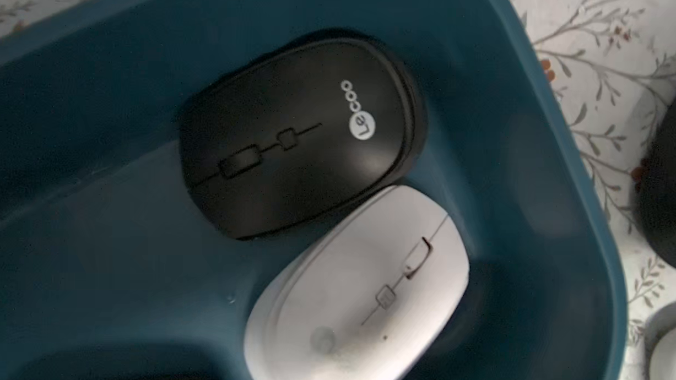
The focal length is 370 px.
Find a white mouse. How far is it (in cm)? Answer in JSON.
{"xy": [357, 307], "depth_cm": 12.8}
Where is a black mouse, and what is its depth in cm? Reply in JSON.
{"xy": [299, 137], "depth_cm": 13.2}
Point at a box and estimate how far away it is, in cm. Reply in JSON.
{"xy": [574, 211], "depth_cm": 11.2}
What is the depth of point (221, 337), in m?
0.153
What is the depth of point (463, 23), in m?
0.119
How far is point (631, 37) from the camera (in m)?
0.184
